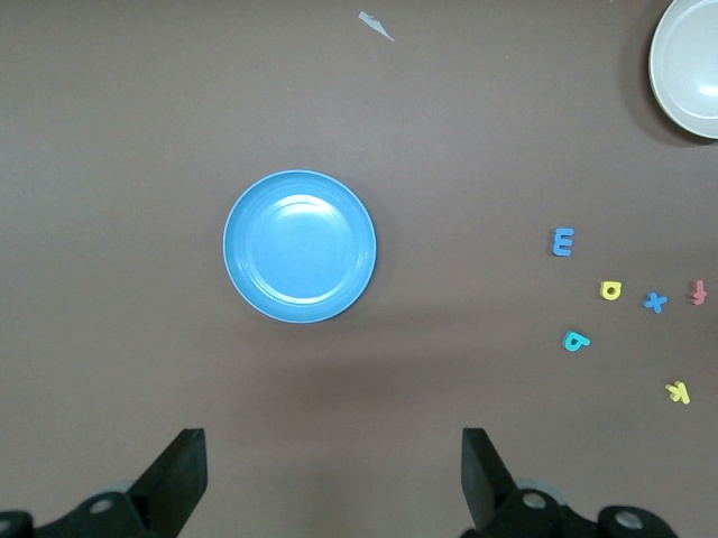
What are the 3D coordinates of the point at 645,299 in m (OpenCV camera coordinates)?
(0.386, 0.035, 0.587)

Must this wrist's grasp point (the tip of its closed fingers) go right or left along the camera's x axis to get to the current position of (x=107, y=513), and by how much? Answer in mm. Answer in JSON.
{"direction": "left", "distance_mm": 49}

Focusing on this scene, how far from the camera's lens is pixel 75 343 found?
1.978ft

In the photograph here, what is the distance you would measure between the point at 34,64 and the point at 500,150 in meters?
0.61

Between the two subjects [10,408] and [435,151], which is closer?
[435,151]

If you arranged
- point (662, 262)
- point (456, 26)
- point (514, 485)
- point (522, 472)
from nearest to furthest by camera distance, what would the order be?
point (514, 485) < point (456, 26) < point (662, 262) < point (522, 472)

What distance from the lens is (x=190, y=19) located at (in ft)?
1.79

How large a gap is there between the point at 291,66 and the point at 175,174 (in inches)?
8.11

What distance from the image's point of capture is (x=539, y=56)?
548mm

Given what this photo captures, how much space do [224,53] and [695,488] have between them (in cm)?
88.4

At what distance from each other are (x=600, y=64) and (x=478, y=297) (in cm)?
33.6

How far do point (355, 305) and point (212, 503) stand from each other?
0.36 meters

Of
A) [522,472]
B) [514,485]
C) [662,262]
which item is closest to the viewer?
[514,485]

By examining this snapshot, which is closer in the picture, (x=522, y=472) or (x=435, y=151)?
(x=435, y=151)

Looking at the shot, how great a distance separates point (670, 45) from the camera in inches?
21.01

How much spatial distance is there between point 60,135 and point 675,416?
925 mm

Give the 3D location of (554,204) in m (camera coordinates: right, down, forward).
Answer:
(0.254, -0.092, 0.572)

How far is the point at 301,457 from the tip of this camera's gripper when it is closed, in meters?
0.51

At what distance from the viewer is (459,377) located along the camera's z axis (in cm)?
60.3

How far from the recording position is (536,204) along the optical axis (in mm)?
572

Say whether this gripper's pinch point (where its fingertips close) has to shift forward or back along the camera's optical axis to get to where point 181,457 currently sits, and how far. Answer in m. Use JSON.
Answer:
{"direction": "back", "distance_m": 0.035}

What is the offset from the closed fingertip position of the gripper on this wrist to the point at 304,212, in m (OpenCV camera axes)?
(-0.066, -0.143, 0.408)

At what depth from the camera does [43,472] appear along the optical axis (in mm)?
628

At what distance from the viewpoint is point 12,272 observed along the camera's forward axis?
591 mm

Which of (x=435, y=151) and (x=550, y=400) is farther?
(x=550, y=400)

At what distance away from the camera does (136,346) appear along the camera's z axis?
603mm

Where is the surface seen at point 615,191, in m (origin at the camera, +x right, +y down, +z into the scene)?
(0.333, -0.109, 0.569)
